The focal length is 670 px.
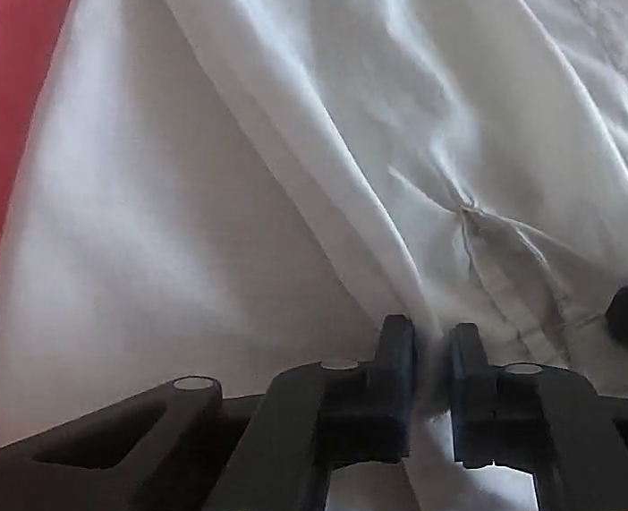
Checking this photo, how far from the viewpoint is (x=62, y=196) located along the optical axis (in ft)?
0.494

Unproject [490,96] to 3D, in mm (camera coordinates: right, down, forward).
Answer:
(55, -50, 202)

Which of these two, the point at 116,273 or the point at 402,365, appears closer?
the point at 402,365

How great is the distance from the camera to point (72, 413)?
13.1cm

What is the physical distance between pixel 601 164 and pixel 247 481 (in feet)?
0.518

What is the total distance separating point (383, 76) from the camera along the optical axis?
195mm

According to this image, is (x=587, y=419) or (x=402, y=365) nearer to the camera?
(x=587, y=419)

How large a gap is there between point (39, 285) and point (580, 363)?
13.6 cm

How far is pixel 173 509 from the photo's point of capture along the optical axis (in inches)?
3.05

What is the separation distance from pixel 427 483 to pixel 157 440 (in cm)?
7.7

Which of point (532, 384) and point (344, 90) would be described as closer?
point (532, 384)

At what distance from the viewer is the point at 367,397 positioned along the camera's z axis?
0.341ft

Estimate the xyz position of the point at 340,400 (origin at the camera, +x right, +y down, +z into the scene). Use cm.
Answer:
(0.4, 2.2, 10.2)

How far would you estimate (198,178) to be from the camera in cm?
16.6

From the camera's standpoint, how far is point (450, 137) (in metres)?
0.190

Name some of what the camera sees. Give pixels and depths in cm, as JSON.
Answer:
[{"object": "white button-up shirt", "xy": [342, 21], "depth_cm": 20.2}]

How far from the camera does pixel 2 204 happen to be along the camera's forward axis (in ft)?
0.492

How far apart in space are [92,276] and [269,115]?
6.1cm
